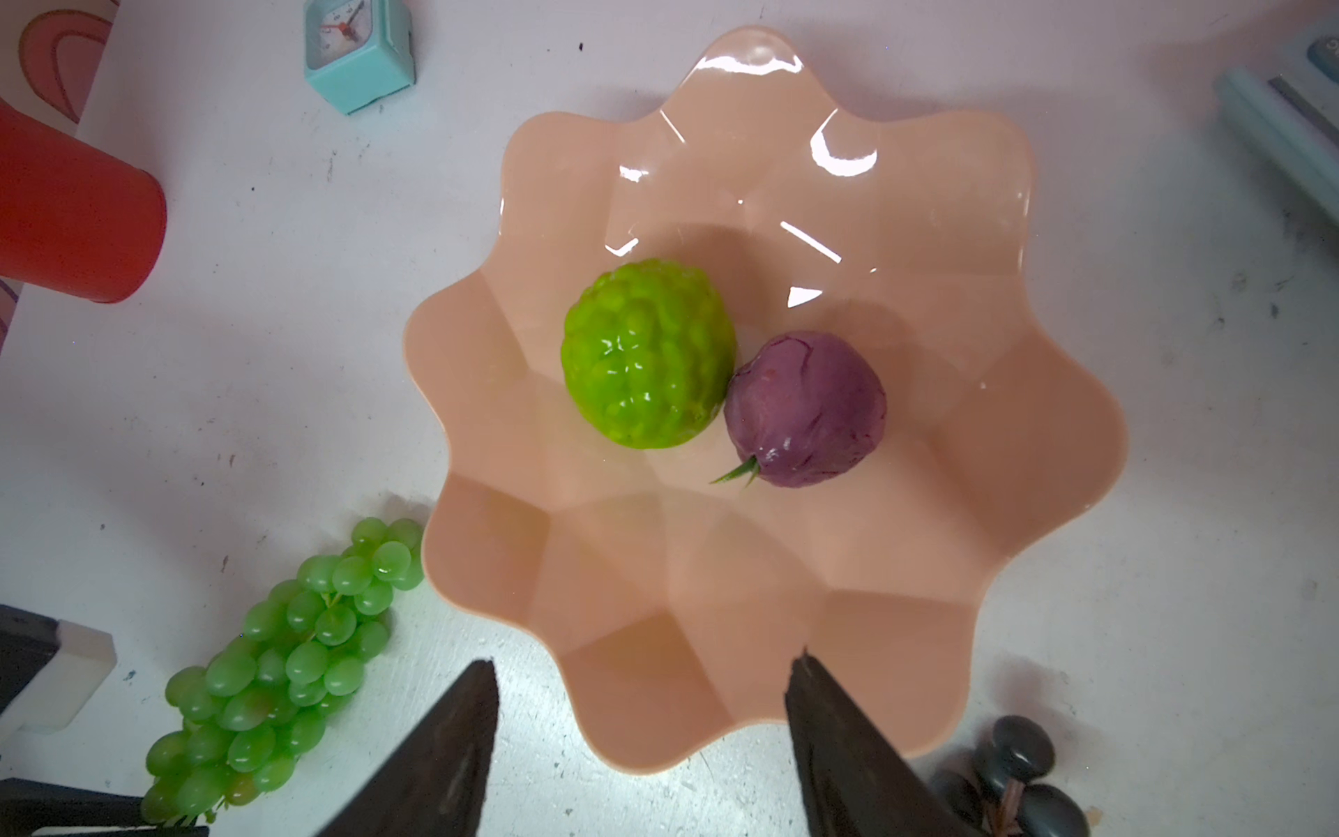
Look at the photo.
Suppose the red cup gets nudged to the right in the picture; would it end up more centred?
Yes.
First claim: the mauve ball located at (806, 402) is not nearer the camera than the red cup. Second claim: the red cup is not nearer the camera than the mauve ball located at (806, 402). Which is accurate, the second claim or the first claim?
The second claim.
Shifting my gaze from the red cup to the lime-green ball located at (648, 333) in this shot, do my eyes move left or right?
Right.
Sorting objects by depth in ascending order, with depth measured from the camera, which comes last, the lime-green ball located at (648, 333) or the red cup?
The red cup.
